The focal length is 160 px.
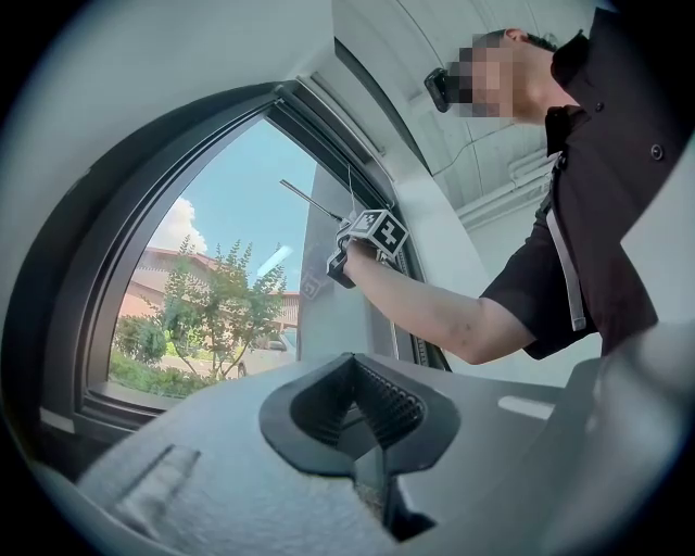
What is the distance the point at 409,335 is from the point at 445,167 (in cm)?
186.1

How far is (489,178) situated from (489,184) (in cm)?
9.7

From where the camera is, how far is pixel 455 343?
8.12 inches

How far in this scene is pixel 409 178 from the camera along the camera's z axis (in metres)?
0.85

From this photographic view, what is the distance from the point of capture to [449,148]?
4.303ft

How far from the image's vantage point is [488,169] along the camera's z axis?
4.828 feet

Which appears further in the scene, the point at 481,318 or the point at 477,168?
the point at 477,168

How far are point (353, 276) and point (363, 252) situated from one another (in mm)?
51

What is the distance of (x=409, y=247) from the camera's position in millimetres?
682

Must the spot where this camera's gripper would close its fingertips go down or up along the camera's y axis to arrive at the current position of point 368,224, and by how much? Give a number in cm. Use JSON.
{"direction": "up", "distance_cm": 14.3}

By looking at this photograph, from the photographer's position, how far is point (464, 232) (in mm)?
564

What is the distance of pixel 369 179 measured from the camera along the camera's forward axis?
2.147 feet

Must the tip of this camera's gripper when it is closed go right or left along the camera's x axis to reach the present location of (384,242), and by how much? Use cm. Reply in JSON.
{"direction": "right", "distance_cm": 5.0}

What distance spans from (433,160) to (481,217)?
1.06 metres

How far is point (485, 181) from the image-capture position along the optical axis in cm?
162.6

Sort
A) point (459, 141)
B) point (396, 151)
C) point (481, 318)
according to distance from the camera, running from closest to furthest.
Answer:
point (481, 318), point (396, 151), point (459, 141)

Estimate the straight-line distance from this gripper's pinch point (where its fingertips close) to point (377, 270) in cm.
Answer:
18.6

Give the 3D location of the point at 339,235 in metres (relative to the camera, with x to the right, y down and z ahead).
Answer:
(-0.025, -0.083, 0.336)

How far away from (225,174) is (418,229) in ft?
2.40

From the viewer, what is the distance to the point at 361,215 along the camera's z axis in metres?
0.32

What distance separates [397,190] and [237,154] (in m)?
0.83

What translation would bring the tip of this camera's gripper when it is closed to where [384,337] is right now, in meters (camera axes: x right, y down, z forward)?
(0.114, 0.174, 0.453)

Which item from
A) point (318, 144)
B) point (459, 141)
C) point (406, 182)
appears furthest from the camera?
point (459, 141)

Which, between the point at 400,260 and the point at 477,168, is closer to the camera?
the point at 400,260

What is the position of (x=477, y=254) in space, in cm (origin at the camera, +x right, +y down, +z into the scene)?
(46.0, -7.3, 50.9)

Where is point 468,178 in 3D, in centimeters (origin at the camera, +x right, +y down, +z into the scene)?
(146.9, -120.3, 161.5)

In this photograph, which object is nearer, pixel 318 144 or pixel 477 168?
pixel 318 144
